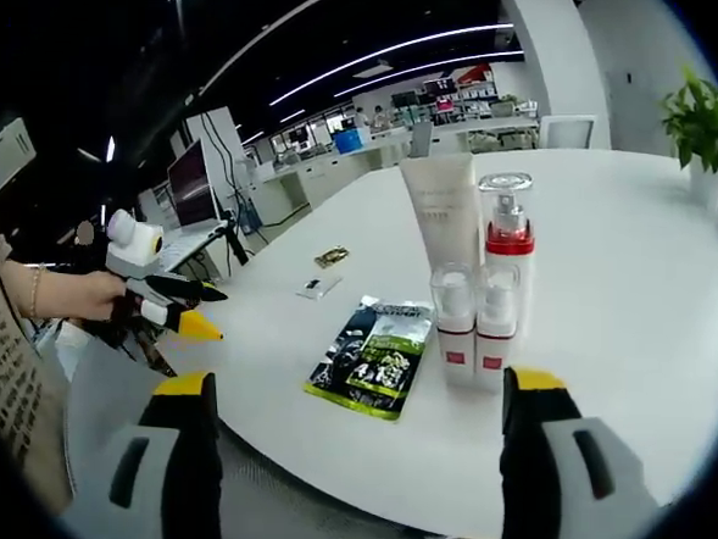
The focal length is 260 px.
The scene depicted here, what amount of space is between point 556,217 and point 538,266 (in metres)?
0.166

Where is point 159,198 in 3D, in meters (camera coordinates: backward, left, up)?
(-3.745, 3.914, 1.354)

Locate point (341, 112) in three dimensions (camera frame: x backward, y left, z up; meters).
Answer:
(-4.979, 0.385, 3.509)

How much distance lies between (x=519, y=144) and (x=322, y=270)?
3922 mm

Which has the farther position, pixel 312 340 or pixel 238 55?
pixel 238 55

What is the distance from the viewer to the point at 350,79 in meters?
4.533

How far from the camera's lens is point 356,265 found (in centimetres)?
46.0

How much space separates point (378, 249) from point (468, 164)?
339mm

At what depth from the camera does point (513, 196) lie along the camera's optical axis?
14.1 centimetres

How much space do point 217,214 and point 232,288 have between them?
198mm

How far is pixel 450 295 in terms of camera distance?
0.154m

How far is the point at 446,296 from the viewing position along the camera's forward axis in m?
0.155

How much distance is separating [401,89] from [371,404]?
5.987m

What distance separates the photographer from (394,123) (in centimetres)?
485.0

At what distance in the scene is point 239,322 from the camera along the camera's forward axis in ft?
1.385

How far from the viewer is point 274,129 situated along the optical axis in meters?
4.961

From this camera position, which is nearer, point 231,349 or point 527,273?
point 527,273

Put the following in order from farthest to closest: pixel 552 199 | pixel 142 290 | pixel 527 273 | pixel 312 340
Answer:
pixel 552 199 → pixel 312 340 → pixel 142 290 → pixel 527 273

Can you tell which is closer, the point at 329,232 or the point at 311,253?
the point at 311,253

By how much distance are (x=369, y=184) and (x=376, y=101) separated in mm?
5129

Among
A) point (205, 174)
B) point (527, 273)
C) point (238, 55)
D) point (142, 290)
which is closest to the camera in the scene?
point (527, 273)

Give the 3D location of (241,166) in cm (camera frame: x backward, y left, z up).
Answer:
(-357.4, 188.2, 164.0)

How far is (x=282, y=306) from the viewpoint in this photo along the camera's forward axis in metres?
0.422
